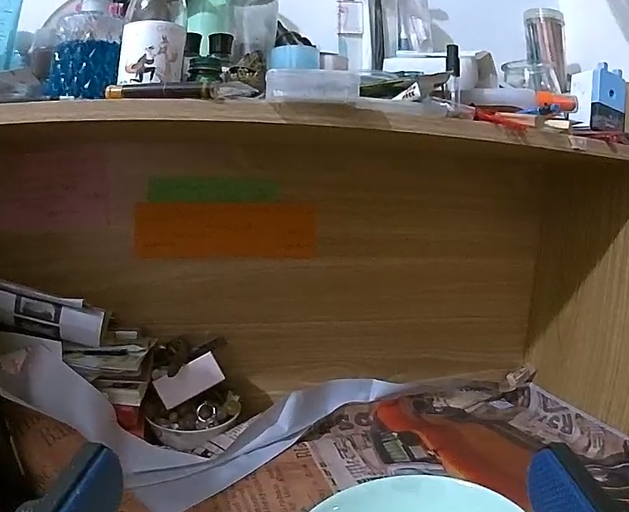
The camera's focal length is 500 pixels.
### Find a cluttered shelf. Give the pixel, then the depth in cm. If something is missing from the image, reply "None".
(246, 123), 34.2cm

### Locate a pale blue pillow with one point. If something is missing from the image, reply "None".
None

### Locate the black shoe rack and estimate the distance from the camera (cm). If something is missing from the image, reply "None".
None

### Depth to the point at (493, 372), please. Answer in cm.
65.7cm

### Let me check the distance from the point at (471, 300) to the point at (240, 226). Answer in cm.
31.5cm

